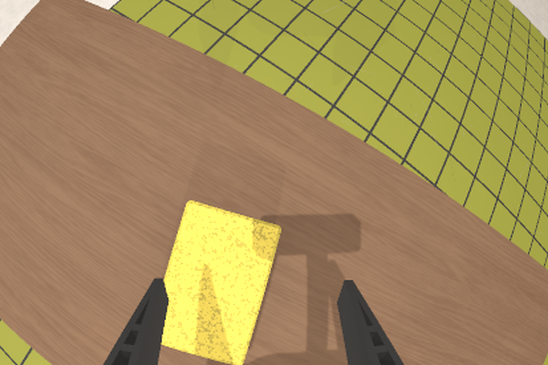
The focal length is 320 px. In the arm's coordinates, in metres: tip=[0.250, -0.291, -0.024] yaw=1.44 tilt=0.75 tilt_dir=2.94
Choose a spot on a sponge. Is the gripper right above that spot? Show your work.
Sponge: pixel (216, 282)
Going straight down, the gripper lands at: (244, 278)
Gap right in the image ≈ -0.016 m
Gap up in the image ≈ -0.003 m
Image right, in the arm's axes = (cos(yaw), sin(yaw)) = (cos(1.44), sin(1.44)) = (0.130, 0.991)
Image up, in the arm's axes = (-sin(yaw), cos(yaw)) = (-0.991, 0.130)
Move = gap right × image right + gap up × image up = -0.016 × (0.130, 0.991) + (-0.003) × (-0.991, 0.130) = (0.001, -0.016) m
New position = tip + move = (0.250, -0.291) + (0.001, -0.016) = (0.251, -0.307) m
Length of the move = √(0.001² + (-0.016)²) = 0.016 m
Lined up (within 0.02 m)? 0.016 < 0.02, so yes
